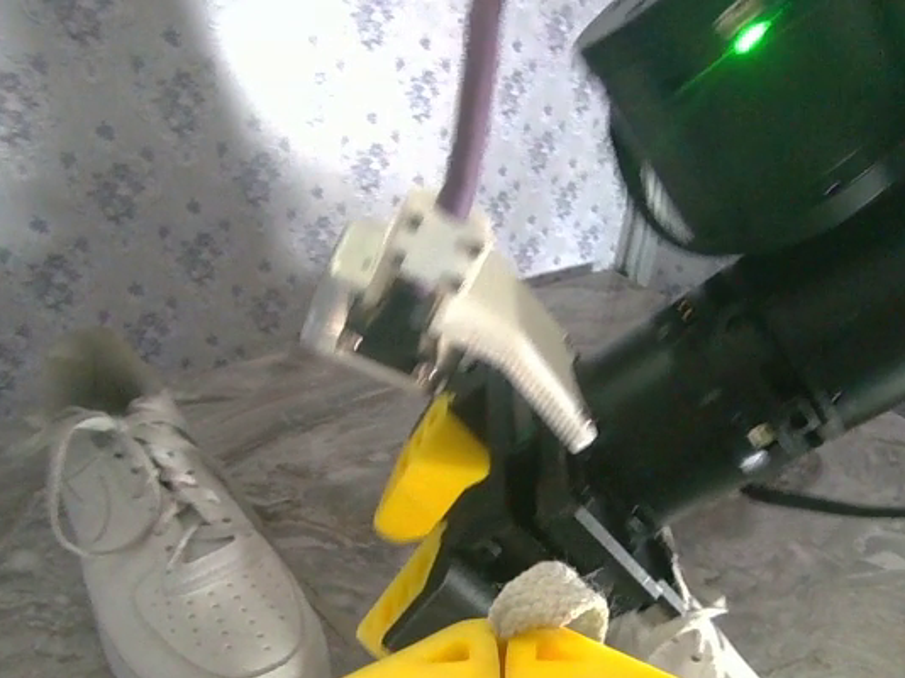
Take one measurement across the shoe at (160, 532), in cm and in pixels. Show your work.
Actual span ≈ 9.2 cm
Edges: (85, 581), (229, 488)
Apparent span = √((229 − 85)² + (581 − 488)²) = 171 px
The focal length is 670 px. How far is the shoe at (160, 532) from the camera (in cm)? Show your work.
Distance = focal length × actual span / apparent span = 670 × 9.2 / 171 = 36.0 cm
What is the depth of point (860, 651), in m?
0.431
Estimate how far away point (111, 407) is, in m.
0.428
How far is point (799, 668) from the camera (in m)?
0.415
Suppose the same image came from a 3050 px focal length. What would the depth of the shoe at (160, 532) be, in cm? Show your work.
Distance = focal length × actual span / apparent span = 3050 × 9.2 / 171 = 164.1 cm
